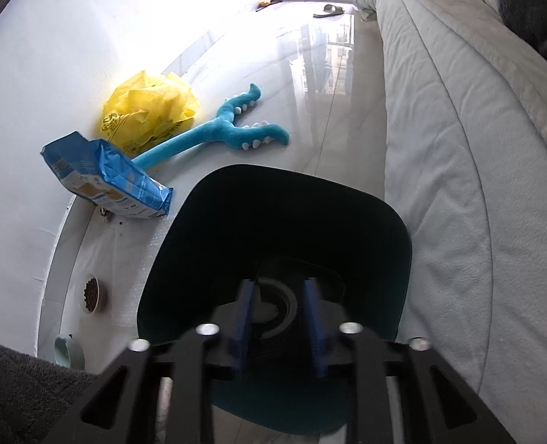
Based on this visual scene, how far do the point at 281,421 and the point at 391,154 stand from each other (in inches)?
12.83

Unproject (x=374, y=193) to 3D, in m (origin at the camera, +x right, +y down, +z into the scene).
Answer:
(0.230, -0.066, 0.495)

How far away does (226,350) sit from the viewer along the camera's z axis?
7.1 centimetres

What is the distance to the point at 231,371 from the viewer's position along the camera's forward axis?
64mm

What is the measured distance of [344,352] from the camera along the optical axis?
67 millimetres

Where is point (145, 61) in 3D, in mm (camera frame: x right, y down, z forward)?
(-507, -628, 650)

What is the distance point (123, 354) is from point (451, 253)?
16.0cm

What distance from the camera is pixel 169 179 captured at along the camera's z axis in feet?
2.006

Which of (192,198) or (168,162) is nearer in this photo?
(192,198)

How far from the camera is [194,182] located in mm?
590

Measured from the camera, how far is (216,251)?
29.1cm

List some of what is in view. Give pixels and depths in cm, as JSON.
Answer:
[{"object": "yellow plastic bag", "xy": [151, 109], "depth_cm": 57.9}, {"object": "black tape roll", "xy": [283, 301], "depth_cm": 41.8}, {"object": "dark teal trash bin", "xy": [279, 199], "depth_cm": 24.5}, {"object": "blue bag", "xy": [105, 177], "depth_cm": 35.3}, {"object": "blue plush toy", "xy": [219, 131], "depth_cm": 59.5}]

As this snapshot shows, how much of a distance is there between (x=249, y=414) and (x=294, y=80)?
0.864 metres

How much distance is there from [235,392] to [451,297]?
0.659 ft

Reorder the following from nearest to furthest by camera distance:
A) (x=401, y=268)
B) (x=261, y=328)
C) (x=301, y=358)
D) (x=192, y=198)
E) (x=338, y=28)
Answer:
(x=401, y=268)
(x=192, y=198)
(x=301, y=358)
(x=261, y=328)
(x=338, y=28)

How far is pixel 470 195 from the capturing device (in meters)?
0.096

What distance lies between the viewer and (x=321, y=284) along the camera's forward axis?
0.418 metres

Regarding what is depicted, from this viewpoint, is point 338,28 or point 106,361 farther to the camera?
point 338,28
